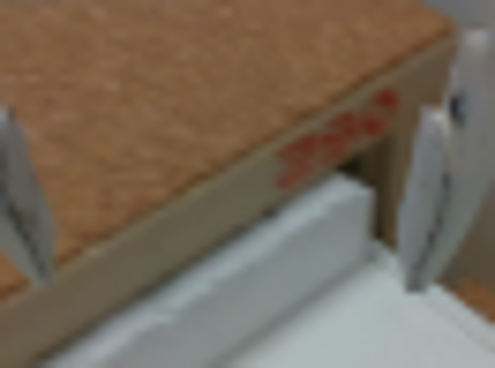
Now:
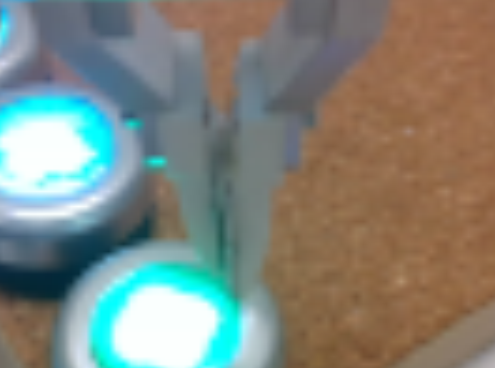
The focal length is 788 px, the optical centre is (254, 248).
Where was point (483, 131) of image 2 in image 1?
[32, 147]
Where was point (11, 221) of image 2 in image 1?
out of view
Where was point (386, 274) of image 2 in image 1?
out of view
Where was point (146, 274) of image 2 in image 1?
out of view
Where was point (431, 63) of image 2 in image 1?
[4, 87]
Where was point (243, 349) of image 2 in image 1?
out of view
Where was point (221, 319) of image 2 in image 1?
out of view
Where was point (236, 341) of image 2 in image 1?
out of view
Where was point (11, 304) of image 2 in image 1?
out of view
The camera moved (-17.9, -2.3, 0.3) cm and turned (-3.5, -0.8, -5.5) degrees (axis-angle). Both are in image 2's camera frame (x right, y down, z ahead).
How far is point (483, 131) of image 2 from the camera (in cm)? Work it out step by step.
Same point in image 1: (32, 147)
Lens distortion: small
Corrected for the turn = (32, 147) rotated by (3.5, 0.8, 5.5) degrees = (55, 78)
Disparity in x = 55 − 483 = -428 px
Pixels from centre = 55 − 254 = -199 px
Depth = (focal length × move right − pixels from centre × move ahead) ÷ disparity = (788 × (-17.9) − (-199) × 0.3) ÷ (-428) = (-14105.2 − (-59.7)) ÷ (-428) = -14045.5 ÷ (-428) = 32.8 cm
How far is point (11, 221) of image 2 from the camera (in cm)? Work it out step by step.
Same point in image 1: out of view, so can't triangulate
Depth by eye ≈ 24.4 cm
